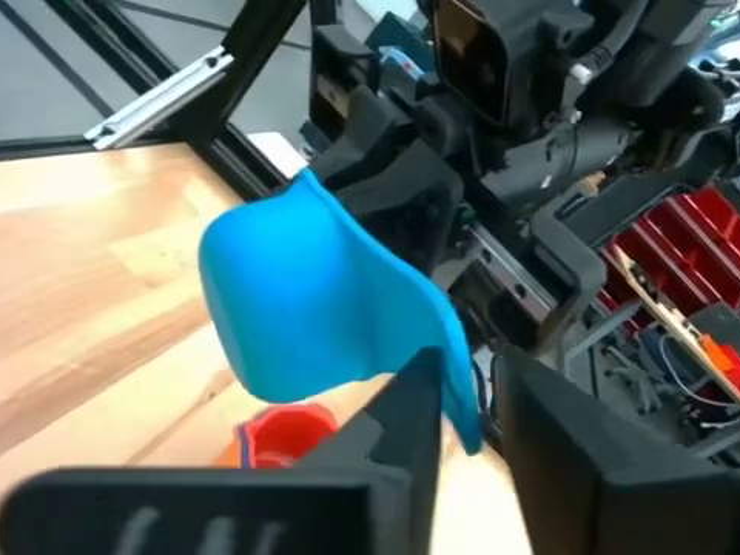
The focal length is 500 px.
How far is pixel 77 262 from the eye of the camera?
0.37m

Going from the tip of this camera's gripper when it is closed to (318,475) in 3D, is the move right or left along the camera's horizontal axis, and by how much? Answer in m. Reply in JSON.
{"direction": "left", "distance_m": 0.025}

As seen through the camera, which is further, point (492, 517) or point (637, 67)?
point (492, 517)

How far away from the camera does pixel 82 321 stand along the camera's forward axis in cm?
33.7

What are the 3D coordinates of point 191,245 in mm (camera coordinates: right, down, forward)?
(-153, -27, 450)

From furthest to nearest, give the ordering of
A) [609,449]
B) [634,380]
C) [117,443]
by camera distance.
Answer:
[634,380], [117,443], [609,449]

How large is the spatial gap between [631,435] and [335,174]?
158mm

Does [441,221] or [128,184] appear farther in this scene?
[128,184]

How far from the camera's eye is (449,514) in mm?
426

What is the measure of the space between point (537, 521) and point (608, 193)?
56.1 centimetres

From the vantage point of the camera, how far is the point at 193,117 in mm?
538

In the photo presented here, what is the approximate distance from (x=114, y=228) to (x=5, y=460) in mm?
196

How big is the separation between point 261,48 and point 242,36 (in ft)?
0.07

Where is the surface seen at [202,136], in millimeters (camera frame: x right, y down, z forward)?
(-177, -151, 551)

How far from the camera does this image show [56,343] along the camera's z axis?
317 millimetres

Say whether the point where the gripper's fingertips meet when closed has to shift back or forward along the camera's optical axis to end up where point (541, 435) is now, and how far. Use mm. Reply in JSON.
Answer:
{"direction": "back", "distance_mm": 34}

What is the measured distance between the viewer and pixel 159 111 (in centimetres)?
48.2

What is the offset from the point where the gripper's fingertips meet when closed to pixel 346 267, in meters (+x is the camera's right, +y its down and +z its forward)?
(-0.028, -0.022, 0.041)

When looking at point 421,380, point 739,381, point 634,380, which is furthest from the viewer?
point 634,380

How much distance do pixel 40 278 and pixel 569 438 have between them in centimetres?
36.5

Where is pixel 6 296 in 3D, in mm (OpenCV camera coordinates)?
(-216, 12, 319)

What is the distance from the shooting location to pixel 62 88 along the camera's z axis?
1.604 feet

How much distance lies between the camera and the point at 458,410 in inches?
3.96

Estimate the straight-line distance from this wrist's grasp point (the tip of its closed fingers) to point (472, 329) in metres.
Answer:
0.10

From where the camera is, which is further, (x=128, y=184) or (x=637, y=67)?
(x=128, y=184)

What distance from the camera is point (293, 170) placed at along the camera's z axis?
0.66 meters
